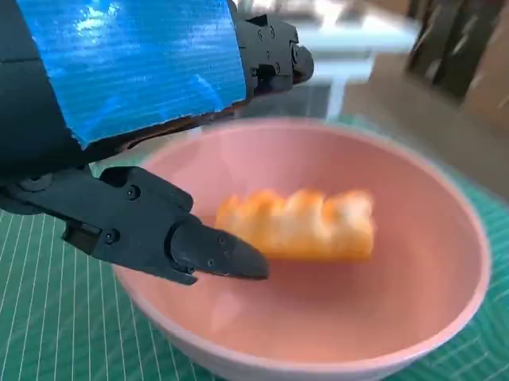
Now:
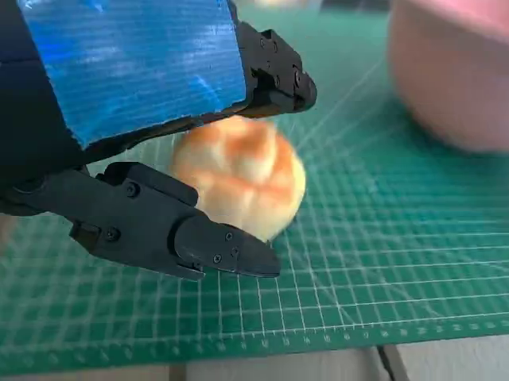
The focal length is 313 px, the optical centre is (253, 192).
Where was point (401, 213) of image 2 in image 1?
out of view
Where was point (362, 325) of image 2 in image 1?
out of view
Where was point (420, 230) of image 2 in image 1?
out of view
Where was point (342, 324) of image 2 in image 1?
out of view
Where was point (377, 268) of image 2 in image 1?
out of view
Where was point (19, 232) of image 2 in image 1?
out of view
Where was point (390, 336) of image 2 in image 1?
out of view
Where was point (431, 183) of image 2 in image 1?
out of view
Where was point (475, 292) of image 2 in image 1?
out of view
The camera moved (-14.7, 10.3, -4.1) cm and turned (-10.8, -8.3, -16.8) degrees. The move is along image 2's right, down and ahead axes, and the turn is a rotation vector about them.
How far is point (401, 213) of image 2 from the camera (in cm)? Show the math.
In image 1: out of view, so can't triangulate
Depth by eye: about 19.6 cm
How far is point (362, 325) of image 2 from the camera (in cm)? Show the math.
In image 1: out of view, so can't triangulate
Depth by eye: about 14.4 cm
